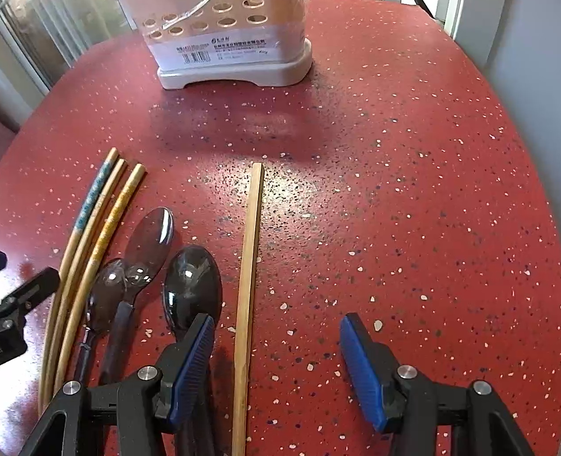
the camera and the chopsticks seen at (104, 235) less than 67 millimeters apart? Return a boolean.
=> false
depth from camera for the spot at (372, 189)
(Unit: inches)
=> 6.2 inches, roughly.
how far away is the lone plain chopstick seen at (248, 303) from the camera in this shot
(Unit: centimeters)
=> Depth: 13.0 centimeters.
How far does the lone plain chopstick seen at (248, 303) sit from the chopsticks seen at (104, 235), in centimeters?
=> Best guess: 11.2 centimeters.
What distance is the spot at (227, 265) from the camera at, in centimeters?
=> 14.6 centimeters, roughly.
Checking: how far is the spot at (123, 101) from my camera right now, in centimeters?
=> Roughly 25.1 centimeters from the viewpoint.
